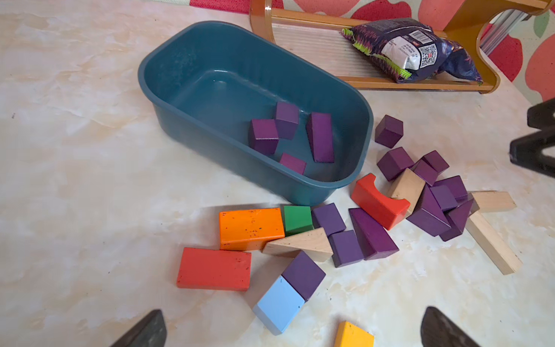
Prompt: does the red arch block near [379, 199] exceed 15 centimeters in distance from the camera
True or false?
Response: true

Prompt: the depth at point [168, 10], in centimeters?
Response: about 42 centimeters

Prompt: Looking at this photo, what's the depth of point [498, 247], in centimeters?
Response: about 30 centimeters

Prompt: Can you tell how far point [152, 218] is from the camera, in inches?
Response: about 10 inches

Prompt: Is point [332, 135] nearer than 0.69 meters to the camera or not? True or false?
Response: true

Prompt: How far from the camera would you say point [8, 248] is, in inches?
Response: about 8 inches

